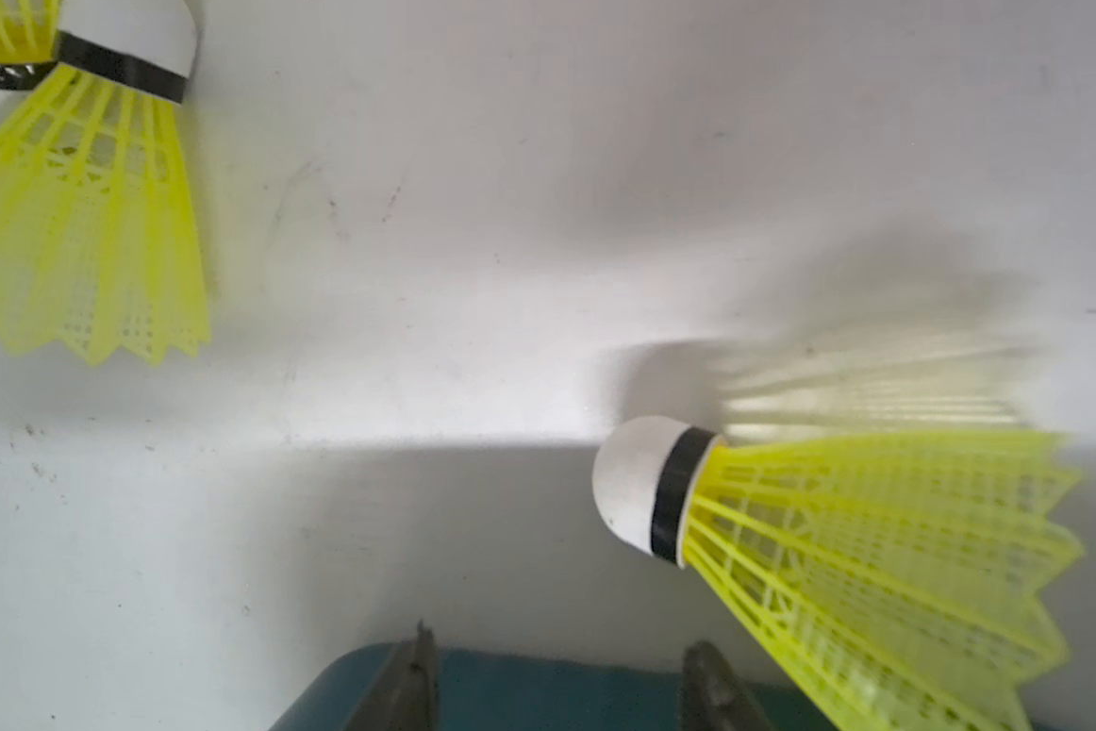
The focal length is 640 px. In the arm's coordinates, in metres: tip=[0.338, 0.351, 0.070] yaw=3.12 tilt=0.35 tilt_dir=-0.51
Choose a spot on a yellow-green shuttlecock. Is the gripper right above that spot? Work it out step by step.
Yellow-green shuttlecock: pixel (880, 549)
Going straight down, the gripper lands at: (602, 518)
Error right in the image ~ 0.049 m
Error up in the image ~ 0.013 m (as if seen from straight overhead; perspective puts the point's pixel below the landing spot)
Image right, in the arm's axes = (cos(yaw), sin(yaw)) = (cos(3.12), sin(3.12)) = (-1.000, 0.022)
Image up, in the arm's axes = (-sin(yaw), cos(yaw)) = (-0.022, -1.000)
Move = error right * image right + error up * image up = 0.049 * (-1.000, 0.022) + 0.013 * (-0.022, -1.000) = (-0.049, -0.012) m
Target = tip + move = (0.338, 0.351) + (-0.049, -0.012) = (0.289, 0.339) m
Distance to move = sqrt((-0.049)**2 + (-0.012)**2) = 0.050 m
Lined up (within 0.02 m)? 0.050 >= 0.02, so no
